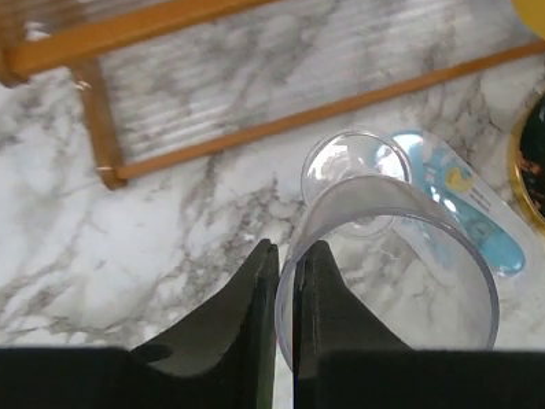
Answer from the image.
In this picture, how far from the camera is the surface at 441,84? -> 0.46 metres
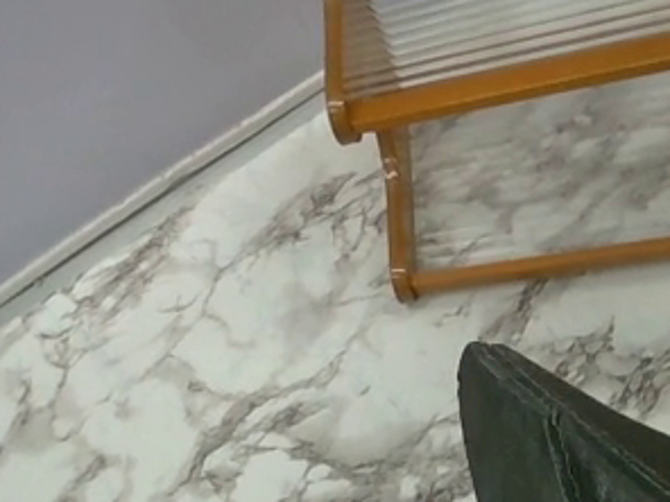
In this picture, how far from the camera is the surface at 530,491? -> 0.12 metres
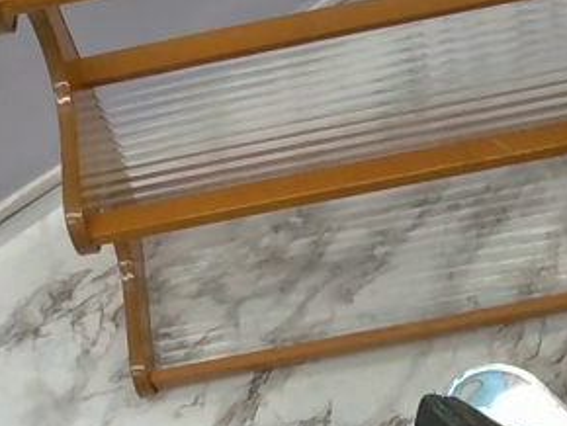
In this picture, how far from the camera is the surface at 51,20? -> 0.46 metres
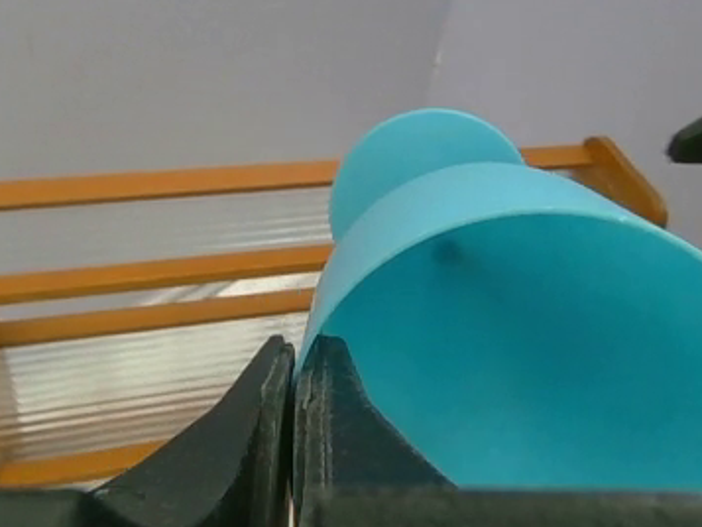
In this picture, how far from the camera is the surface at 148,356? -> 0.76 metres
